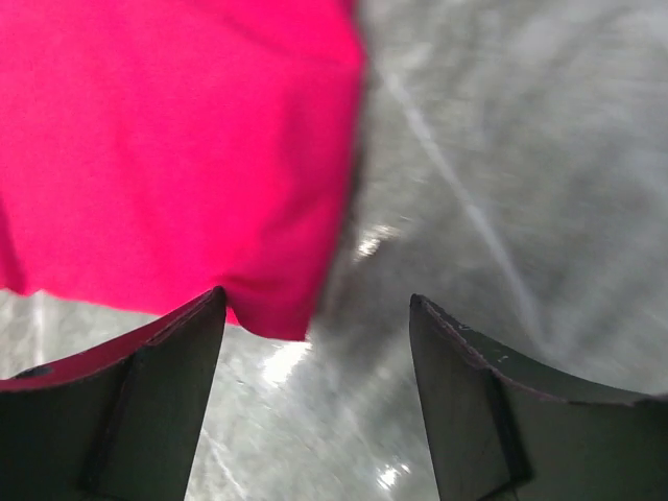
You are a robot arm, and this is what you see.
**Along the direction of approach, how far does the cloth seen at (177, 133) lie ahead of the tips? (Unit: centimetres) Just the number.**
6.4

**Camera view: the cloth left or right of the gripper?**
left

